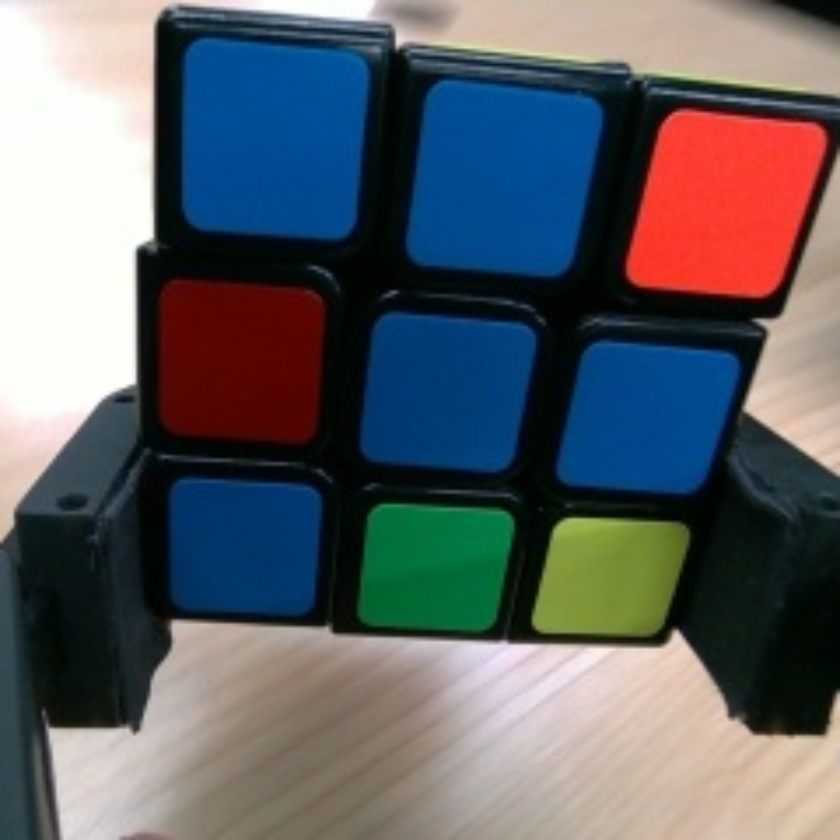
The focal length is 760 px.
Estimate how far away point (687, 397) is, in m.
0.076
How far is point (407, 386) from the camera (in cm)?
7.6
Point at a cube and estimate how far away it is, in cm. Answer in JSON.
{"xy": [463, 334], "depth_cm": 7.4}
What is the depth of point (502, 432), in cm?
7.8
